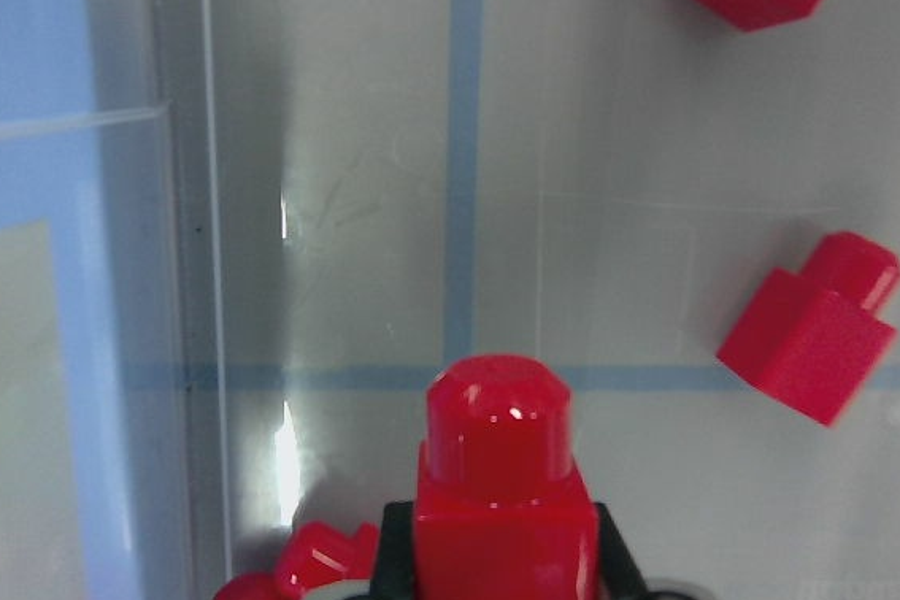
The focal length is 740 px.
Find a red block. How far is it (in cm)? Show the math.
Location: (808, 342)
Endpoints: (771, 396), (873, 243)
Apparent size = sqrt((873 - 771)^2 + (396 - 243)^2) = 184 px
Physical size: about 5.7 cm
Distance = focal length * physical size / apparent size = 740 * 5.7 / 184 = 22.9 cm
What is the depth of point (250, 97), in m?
0.23
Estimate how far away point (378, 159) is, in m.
0.24
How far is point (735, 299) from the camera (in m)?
0.26
